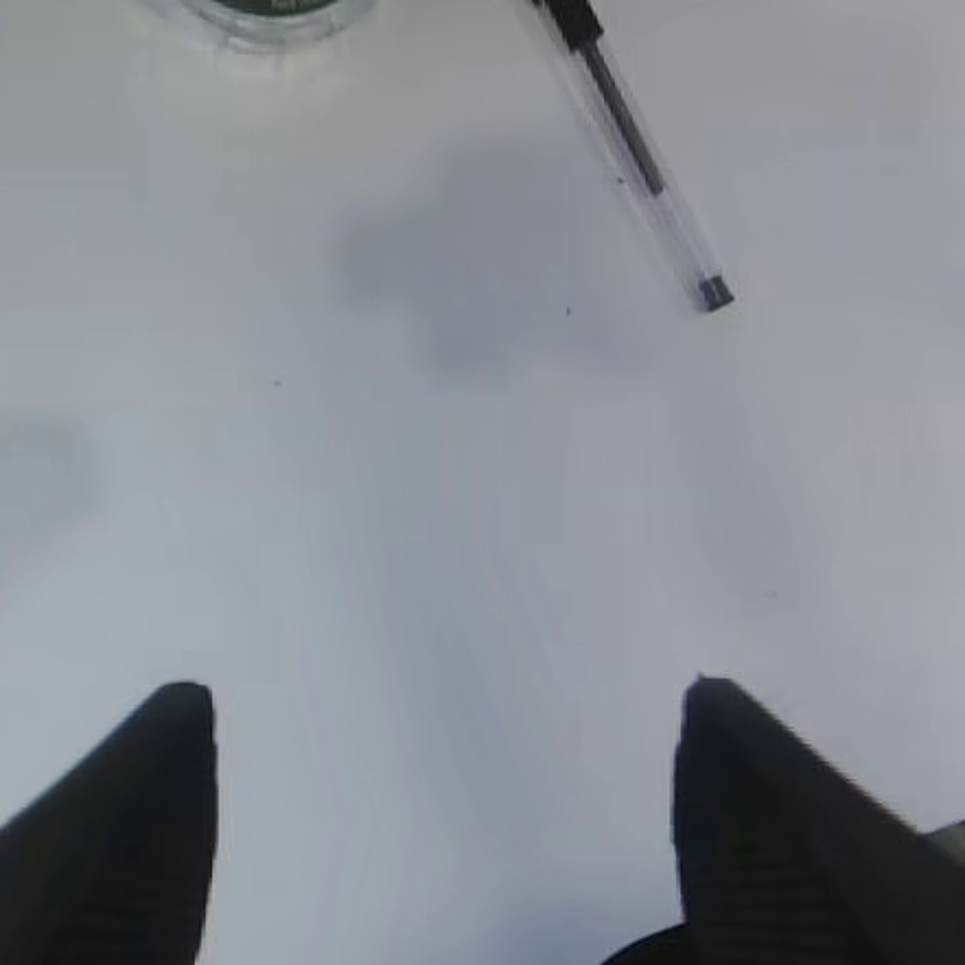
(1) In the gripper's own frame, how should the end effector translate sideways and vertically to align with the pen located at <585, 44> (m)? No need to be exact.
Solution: Move the gripper 0.04m to the right and 0.08m up.
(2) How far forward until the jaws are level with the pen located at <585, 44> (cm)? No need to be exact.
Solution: About 22cm, forward only.
